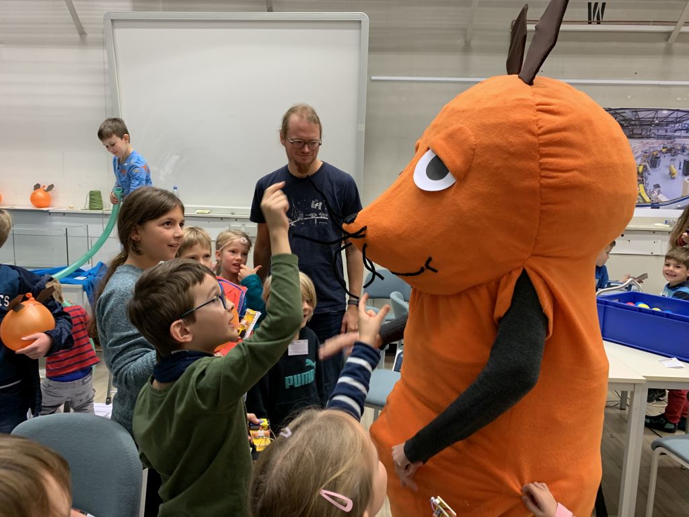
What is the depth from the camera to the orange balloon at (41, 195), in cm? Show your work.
Edges: (39, 183), (39, 208)
Real span across the line of sight ~ 24.4 cm
Apparent span = 208 - 183 = 25 px
Focal length ~ 480 px
Distance = focal length * real span / apparent span = 480 * 24.4 / 25 = 468.5 cm
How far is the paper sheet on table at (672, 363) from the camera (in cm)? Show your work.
Edges: (660, 362), (684, 363)
Real span across the line of sight ~ 10.0 cm
Apparent span = sqrt((684 - 660)**2 + (363 - 362)**2) = 24 px
Distance = focal length * real span / apparent span = 480 * 10.0 / 24 = 200.0 cm
